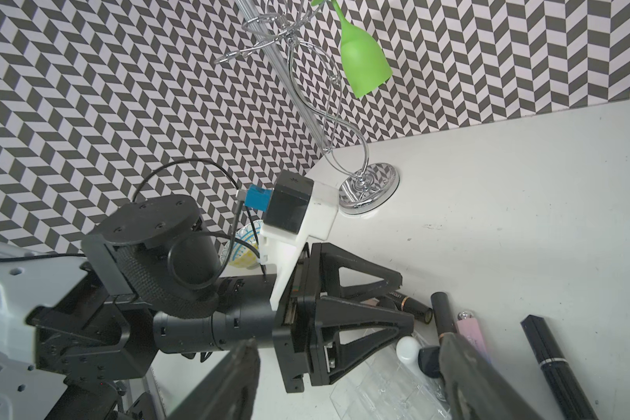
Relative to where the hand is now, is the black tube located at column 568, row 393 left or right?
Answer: right
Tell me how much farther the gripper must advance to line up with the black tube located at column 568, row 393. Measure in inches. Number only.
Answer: 2.1
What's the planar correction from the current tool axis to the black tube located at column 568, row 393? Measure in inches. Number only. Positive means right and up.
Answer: 7.0, -4.9
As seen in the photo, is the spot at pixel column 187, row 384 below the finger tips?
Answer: yes
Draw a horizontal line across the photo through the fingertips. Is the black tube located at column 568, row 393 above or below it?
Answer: below
